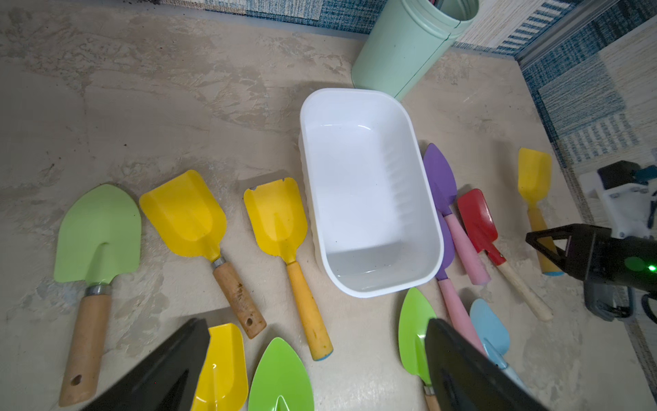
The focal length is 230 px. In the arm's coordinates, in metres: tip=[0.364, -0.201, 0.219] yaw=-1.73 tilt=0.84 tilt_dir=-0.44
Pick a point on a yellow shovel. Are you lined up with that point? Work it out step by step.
Yellow shovel: pixel (274, 206)
Going straight down, the gripper lands at: (269, 299)
Gap right in the image: about -0.001 m
Gap up in the image: about 0.102 m
Image right, in the arm's axes = (cos(yaw), sin(yaw)) = (cos(-1.73), sin(-1.73)) = (-0.159, -0.987)
Image up, in the arm's axes = (-sin(yaw), cos(yaw)) = (0.987, -0.159)
Move = gap right * image right + gap up * image up = -0.001 * (-0.159, -0.987) + 0.102 * (0.987, -0.159) = (0.101, -0.015) m
New position = tip + move = (0.364, -0.201) + (0.101, -0.015) = (0.465, -0.216) m
Length of the move = sqrt(0.101^2 + (-0.015)^2) = 0.102 m
Lined up (within 0.02 m)? 0.102 >= 0.02, so no
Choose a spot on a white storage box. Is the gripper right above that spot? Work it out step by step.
White storage box: pixel (377, 236)
Going straight down, the gripper lands at: (269, 299)
Gap right in the image: about 0.151 m
Gap up in the image: about 0.076 m
Image right, in the arm's axes = (cos(yaw), sin(yaw)) = (cos(-1.73), sin(-1.73)) = (-0.159, -0.987)
Image up, in the arm's axes = (-sin(yaw), cos(yaw)) = (0.987, -0.159)
Move = gap right * image right + gap up * image up = 0.151 * (-0.159, -0.987) + 0.076 * (0.987, -0.159) = (0.051, -0.161) m
New position = tip + move = (0.364, -0.201) + (0.051, -0.161) = (0.415, -0.362) m
Length of the move = sqrt(0.051^2 + (-0.161)^2) = 0.169 m
Lined up (within 0.02 m)? 0.169 >= 0.02, so no
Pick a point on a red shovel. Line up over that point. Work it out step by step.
Red shovel: pixel (473, 207)
Going straight down, the gripper lands at: (269, 299)
Gap right in the image: about 0.328 m
Gap up in the image: about 0.126 m
Image right, in the arm's axes = (cos(yaw), sin(yaw)) = (cos(-1.73), sin(-1.73)) = (-0.159, -0.987)
Image up, in the arm's axes = (-sin(yaw), cos(yaw)) = (0.987, -0.159)
Move = gap right * image right + gap up * image up = 0.328 * (-0.159, -0.987) + 0.126 * (0.987, -0.159) = (0.072, -0.344) m
New position = tip + move = (0.364, -0.201) + (0.072, -0.344) = (0.436, -0.545) m
Length of the move = sqrt(0.072^2 + (-0.344)^2) = 0.351 m
Lined up already (within 0.02 m)? 0.351 >= 0.02, so no
